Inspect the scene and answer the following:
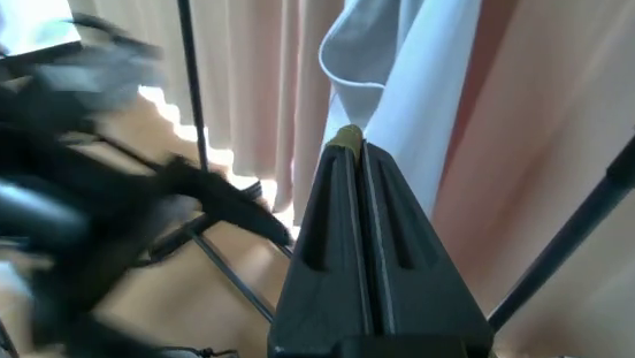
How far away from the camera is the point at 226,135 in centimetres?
112.9

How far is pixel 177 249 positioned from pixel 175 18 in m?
0.630

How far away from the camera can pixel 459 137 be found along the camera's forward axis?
0.642 metres

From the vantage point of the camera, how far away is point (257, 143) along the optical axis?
1.031 m

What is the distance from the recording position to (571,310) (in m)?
0.681

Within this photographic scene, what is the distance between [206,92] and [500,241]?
2.669 ft

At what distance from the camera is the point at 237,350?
2.984 feet

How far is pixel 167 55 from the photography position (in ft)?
3.497

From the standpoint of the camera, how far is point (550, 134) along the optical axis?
1.776 feet

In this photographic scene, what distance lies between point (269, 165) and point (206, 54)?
0.332m

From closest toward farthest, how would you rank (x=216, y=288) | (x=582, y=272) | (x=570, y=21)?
(x=570, y=21) < (x=582, y=272) < (x=216, y=288)

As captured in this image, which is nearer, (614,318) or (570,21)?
(570,21)

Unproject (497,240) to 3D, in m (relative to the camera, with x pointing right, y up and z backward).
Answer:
(0.347, -0.117, -0.711)

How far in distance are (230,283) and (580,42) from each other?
92.2cm

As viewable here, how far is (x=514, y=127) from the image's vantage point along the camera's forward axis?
0.571m

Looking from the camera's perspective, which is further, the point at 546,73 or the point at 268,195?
the point at 268,195

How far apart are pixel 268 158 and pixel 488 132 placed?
1.971ft

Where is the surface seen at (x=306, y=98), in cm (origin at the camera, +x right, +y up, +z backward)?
(-2.3, 17.8, -82.2)

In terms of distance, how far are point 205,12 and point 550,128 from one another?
0.749 meters

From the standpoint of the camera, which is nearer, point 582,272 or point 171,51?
point 582,272

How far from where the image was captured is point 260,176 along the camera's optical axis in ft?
3.666

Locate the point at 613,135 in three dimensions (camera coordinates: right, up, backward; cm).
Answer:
(40.1, 5.9, -48.8)

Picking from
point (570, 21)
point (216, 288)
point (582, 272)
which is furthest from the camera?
point (216, 288)
